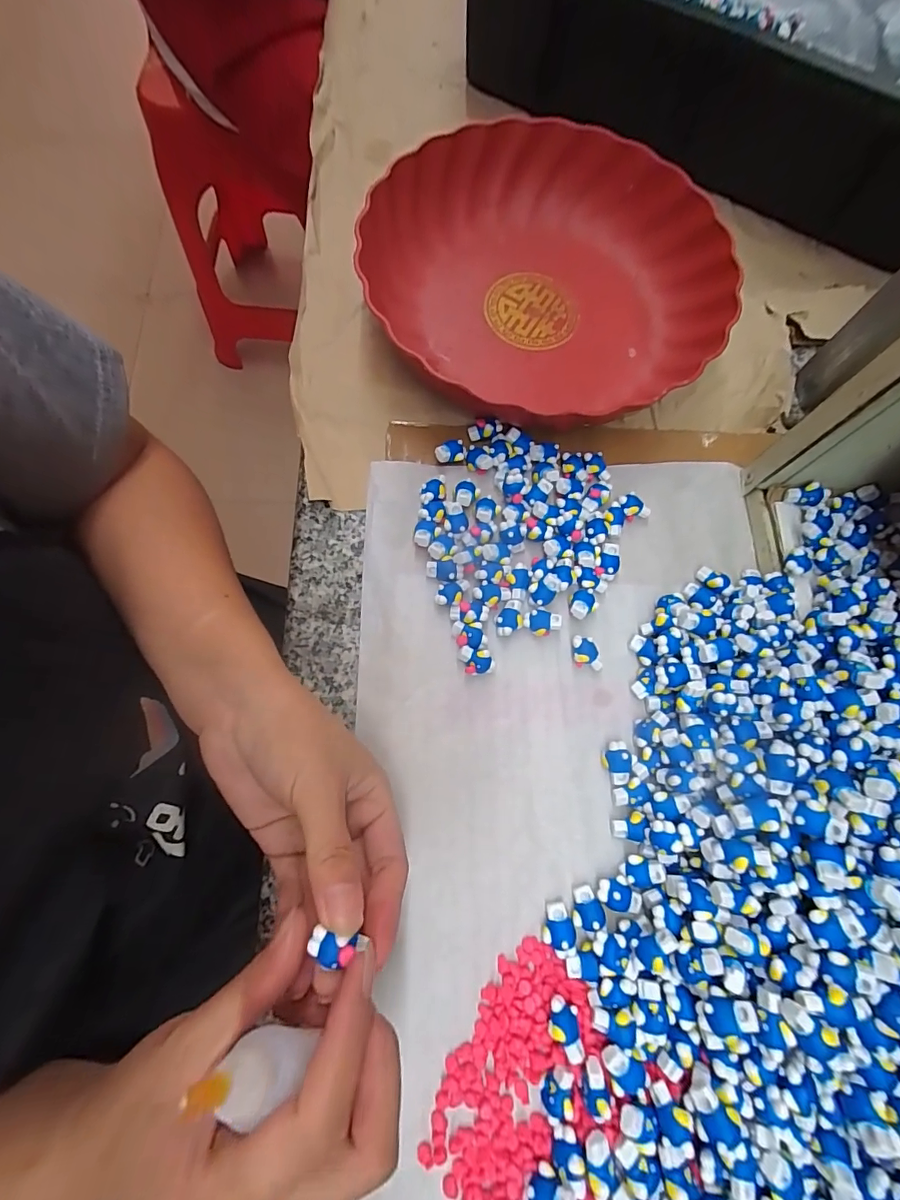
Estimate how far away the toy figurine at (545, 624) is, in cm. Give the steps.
Endpoints: (524, 622), (561, 622)
Actual size ~ 2.2 cm
Size in the image = 561 - 524 = 37 px
Focal length ~ 470 px
Distance = focal length * actual size / size in the image = 470 * 2.2 / 37 = 27.9 cm
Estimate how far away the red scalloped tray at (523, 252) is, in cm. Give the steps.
Endpoints: (356, 271), (740, 271)
Actual size ~ 26.1 cm
Size in the image = 740 - 356 = 384 px
Distance = focal length * actual size / size in the image = 470 * 26.1 / 384 = 31.9 cm
